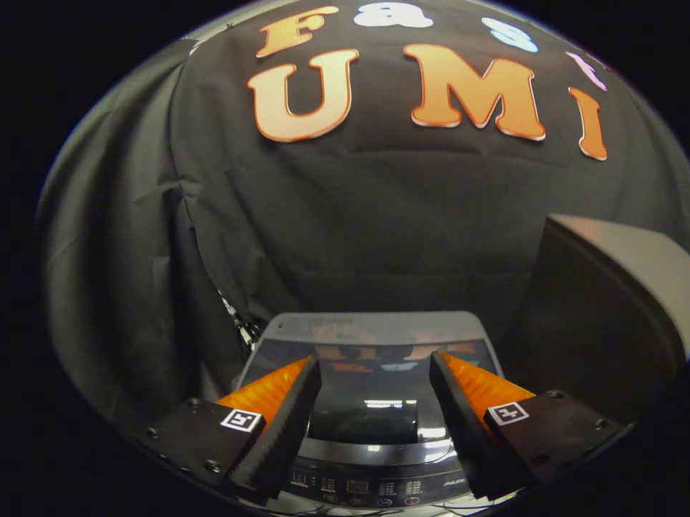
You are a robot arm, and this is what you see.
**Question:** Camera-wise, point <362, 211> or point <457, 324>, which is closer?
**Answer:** point <457, 324>

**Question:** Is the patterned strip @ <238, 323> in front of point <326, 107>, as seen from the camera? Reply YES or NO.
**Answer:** NO

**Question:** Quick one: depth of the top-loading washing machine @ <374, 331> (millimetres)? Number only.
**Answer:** 340

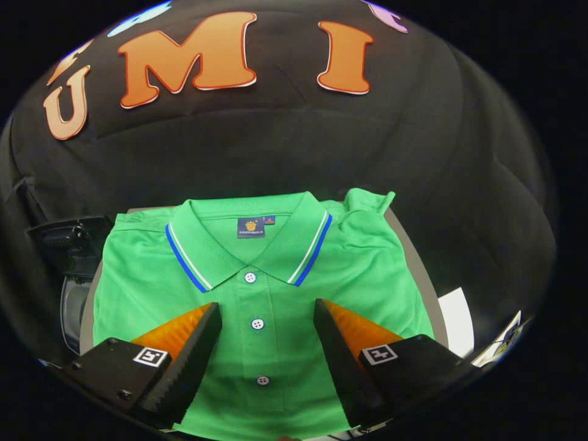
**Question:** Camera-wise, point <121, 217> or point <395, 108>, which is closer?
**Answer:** point <121, 217>

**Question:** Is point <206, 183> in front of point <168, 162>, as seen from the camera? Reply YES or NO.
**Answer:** NO

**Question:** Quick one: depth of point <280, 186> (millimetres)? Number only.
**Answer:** 661

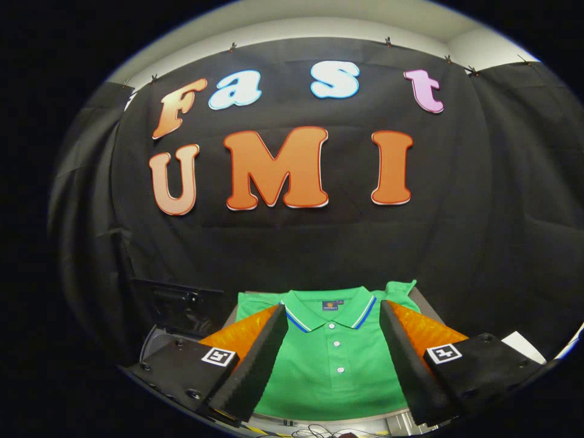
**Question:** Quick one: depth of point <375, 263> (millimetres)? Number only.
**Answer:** 711

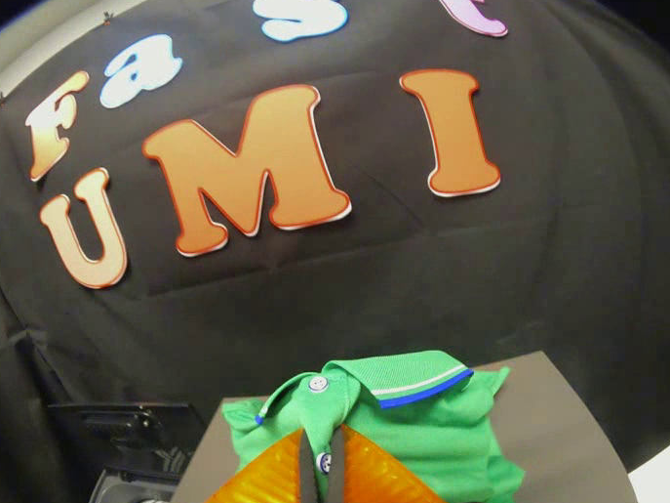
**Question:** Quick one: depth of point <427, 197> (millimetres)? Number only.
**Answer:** 590

